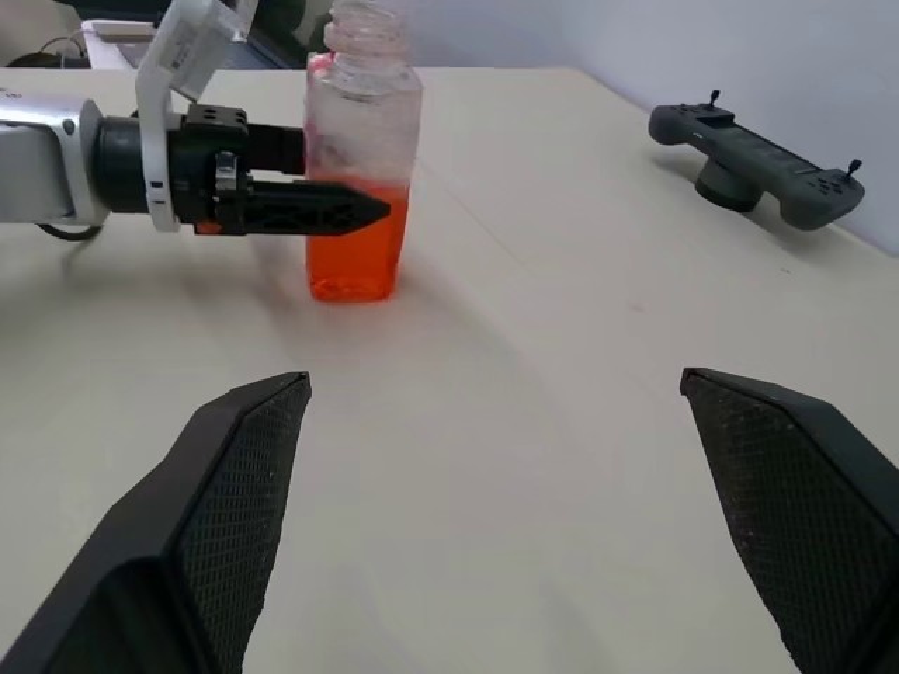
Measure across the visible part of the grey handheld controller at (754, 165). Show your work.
True span ≈ 21.3 cm
Edges: (651, 115), (847, 211)
Apparent span = sqrt((847 - 651)^2 + (211 - 115)^2) = 218 px
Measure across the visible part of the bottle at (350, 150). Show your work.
True span ≈ 5.9 cm
Edges: (308, 148), (415, 154)
Apparent span = sqrt((415 - 308)^2 + (154 - 148)^2) = 107 px
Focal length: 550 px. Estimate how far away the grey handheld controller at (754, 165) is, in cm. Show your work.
Depth = focal length * true span / apparent span = 550 * 21.3 / 218 = 53.7 cm
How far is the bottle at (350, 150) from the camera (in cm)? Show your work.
Depth = focal length * true span / apparent span = 550 * 5.9 / 107 = 30.3 cm
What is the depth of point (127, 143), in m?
0.272
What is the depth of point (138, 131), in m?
0.274
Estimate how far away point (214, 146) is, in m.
0.277
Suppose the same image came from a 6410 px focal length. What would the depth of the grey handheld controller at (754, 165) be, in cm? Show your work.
Depth = focal length * true span / apparent span = 6410 * 21.3 / 218 = 626.3 cm
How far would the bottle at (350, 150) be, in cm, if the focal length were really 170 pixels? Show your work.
Depth = focal length * true span / apparent span = 170 * 5.9 / 107 = 9.4 cm
